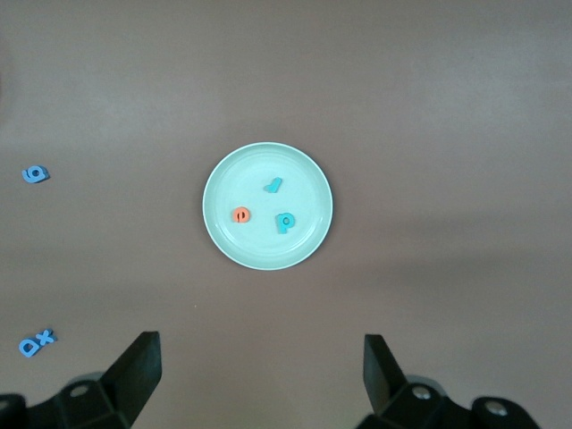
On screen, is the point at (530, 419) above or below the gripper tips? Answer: Below
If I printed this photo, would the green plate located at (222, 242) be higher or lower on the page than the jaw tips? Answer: Higher
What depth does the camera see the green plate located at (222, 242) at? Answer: 54.8 cm
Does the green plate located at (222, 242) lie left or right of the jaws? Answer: Left
